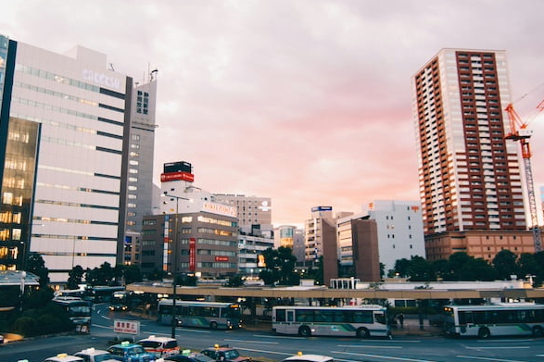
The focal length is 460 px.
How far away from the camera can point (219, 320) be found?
163ft

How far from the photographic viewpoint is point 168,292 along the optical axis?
183ft

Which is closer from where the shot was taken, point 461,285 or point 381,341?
point 381,341

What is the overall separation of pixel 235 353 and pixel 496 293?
3206 cm

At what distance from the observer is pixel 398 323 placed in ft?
173

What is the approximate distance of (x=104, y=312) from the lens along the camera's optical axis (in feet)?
229

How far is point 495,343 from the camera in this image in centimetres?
3983

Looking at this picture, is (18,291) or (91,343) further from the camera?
(18,291)

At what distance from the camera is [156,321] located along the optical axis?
2235 inches

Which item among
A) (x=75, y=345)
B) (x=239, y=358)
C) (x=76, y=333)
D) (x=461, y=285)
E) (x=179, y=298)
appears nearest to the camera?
(x=239, y=358)

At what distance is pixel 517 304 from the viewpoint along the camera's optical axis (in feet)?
148

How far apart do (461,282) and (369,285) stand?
53.4 feet

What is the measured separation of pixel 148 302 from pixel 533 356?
169 ft

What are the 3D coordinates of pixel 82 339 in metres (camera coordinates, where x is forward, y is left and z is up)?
(42.35, 17.81, -14.83)

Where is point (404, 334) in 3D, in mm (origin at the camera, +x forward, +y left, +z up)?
(45598, -12735, -14868)

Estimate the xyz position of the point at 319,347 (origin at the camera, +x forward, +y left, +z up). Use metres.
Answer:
(38.11, -3.79, -13.61)

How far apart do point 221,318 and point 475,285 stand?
134 ft

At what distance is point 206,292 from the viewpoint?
54.7 metres

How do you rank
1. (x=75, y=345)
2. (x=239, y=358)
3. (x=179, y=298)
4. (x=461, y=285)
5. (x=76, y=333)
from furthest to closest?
(x=461, y=285)
(x=179, y=298)
(x=76, y=333)
(x=75, y=345)
(x=239, y=358)

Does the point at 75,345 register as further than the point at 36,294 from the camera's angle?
No

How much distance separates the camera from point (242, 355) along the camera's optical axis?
109ft

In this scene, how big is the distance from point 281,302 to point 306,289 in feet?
20.5

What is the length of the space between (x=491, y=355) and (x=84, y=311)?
4518cm
